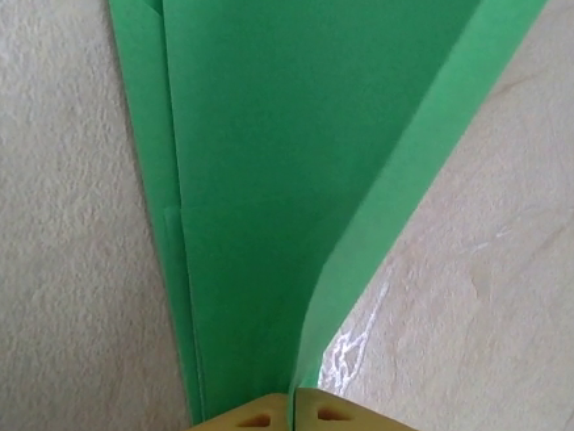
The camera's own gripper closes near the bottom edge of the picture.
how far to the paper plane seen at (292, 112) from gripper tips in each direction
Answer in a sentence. The displacement from the fingertips to the paper plane seen at (292, 112) in the end-effector frame is 0.0 cm right, 5.0 cm up and 2.1 cm forward.
